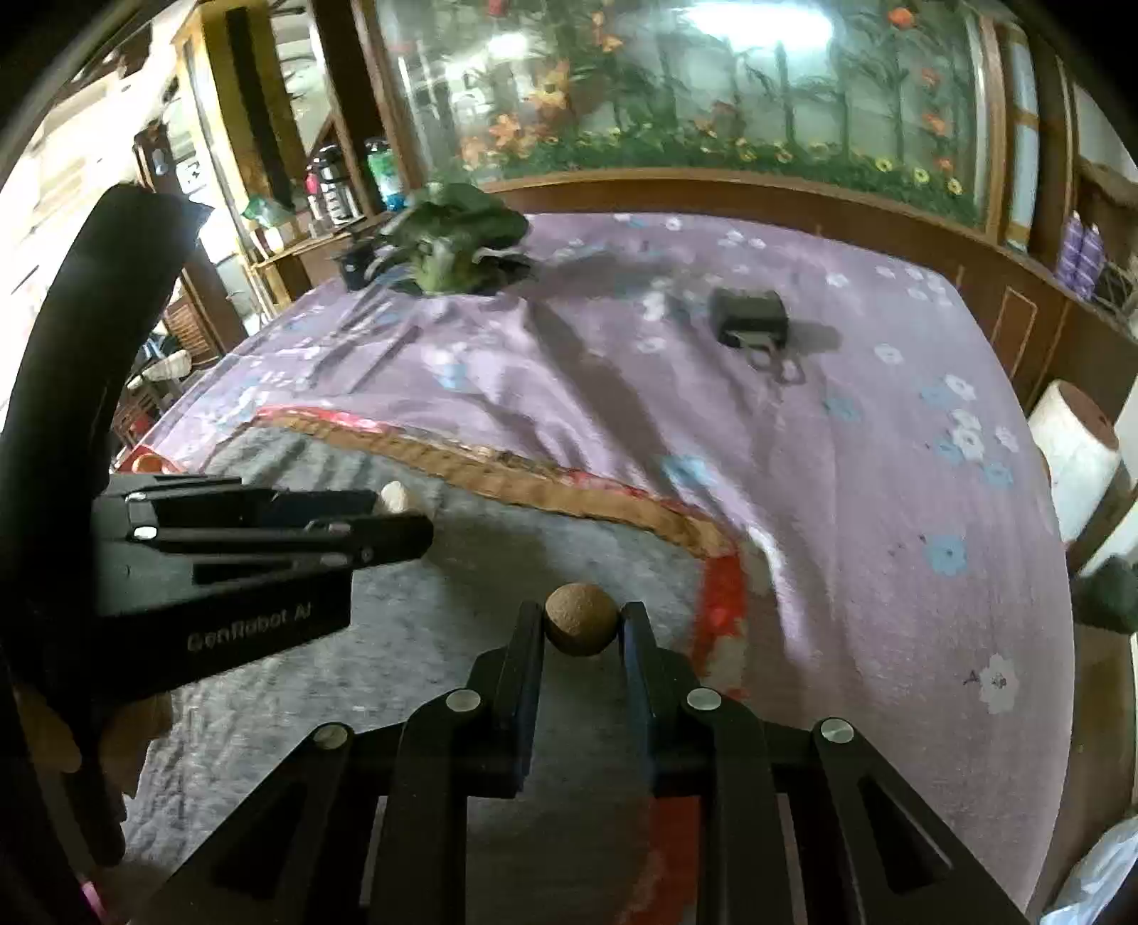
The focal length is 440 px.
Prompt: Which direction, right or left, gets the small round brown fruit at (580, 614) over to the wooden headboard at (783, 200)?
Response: Right.

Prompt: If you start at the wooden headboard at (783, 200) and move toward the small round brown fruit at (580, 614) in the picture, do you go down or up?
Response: Down.

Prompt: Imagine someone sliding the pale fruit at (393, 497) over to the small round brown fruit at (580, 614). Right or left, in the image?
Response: Right.

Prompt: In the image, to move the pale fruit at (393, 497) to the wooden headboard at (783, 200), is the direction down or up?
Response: Up.

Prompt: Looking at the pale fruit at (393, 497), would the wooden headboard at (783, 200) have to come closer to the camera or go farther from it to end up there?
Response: Closer.

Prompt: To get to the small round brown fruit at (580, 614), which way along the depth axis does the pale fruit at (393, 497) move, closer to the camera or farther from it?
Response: Closer.

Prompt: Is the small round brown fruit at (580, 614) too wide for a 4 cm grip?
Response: Nope.

